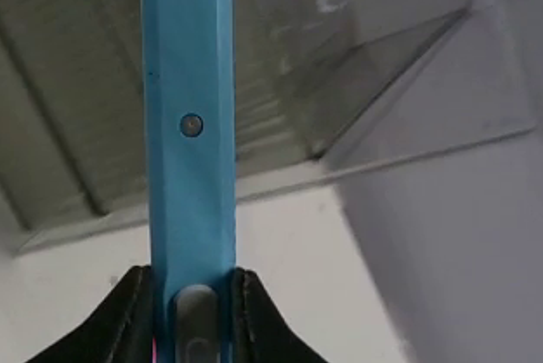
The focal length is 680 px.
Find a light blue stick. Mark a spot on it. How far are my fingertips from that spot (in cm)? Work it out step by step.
Where the fingertips would meet: at (193, 286), depth: about 14.9 cm
Light blue stick: at (188, 79), depth: about 13.2 cm
Ahead = object depth - fingertip depth = 13.2 - 14.9 = -1.7 cm
Right of the fingertips: about 0.0 cm
Down from the fingertips: about -4.2 cm
Straight-line distance = sqrt(ahead^2 + right^2 + down^2) = sqrt((-1.7)^2 + 0.0^2 + (-4.2)^2) = 4.5 cm
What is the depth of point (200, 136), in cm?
13.4
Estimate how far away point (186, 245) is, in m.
0.136
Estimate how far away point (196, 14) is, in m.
0.131
